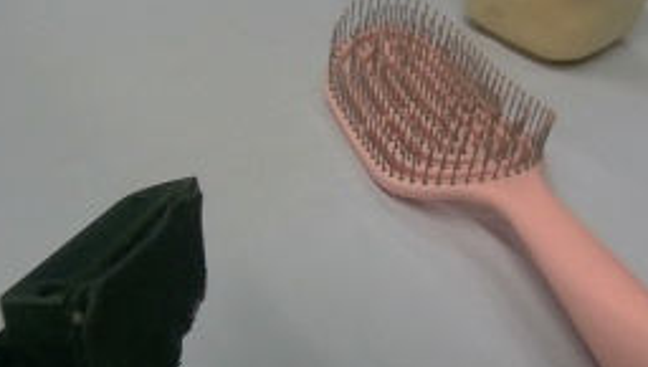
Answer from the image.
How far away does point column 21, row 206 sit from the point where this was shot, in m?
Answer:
About 0.206 m from the camera.
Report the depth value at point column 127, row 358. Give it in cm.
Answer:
Its depth is about 7.1 cm.
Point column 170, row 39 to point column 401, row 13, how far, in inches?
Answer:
Estimated: 5.2 in.
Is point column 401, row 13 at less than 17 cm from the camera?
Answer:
Nope.
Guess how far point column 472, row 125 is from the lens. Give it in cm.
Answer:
That's 22.7 cm.
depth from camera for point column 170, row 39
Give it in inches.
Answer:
Depth: 11.7 in.
